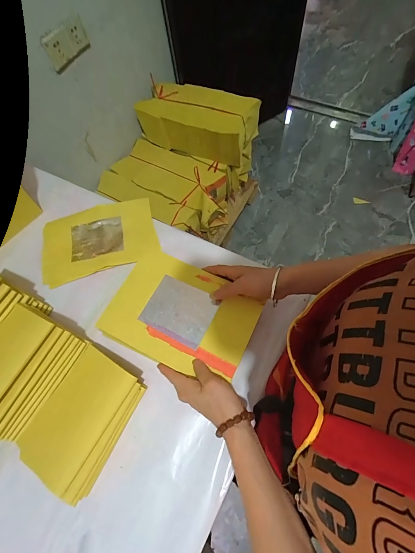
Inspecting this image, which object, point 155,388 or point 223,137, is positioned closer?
point 155,388

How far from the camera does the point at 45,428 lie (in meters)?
0.391

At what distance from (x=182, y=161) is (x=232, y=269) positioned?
1001 mm

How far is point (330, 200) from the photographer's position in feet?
5.441

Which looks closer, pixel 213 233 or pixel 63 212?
pixel 63 212

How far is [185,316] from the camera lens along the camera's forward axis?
434 millimetres

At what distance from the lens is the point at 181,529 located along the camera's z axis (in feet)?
1.284

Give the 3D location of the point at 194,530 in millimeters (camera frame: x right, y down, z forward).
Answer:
(-18, 360, 390)

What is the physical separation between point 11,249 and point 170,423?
1.622 feet

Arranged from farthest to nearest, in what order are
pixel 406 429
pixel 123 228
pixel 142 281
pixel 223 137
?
pixel 223 137 > pixel 123 228 > pixel 142 281 > pixel 406 429

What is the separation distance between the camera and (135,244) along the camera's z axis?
1.791 ft

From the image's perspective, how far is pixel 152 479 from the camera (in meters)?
0.404

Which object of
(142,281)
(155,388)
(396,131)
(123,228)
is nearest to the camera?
(155,388)

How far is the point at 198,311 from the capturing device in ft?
1.423

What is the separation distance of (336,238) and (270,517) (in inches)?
58.23

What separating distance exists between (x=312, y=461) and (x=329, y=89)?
2.692m

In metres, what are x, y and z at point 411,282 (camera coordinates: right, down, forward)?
(0.136, 0.004, 0.184)

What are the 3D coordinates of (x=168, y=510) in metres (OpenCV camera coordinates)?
(-0.057, 0.338, 0.397)

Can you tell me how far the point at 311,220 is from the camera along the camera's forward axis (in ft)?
5.360

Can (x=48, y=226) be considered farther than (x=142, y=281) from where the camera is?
Yes

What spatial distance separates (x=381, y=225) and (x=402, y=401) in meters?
1.685

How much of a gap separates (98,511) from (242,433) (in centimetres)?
25.7

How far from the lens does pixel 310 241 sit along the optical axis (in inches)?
61.07
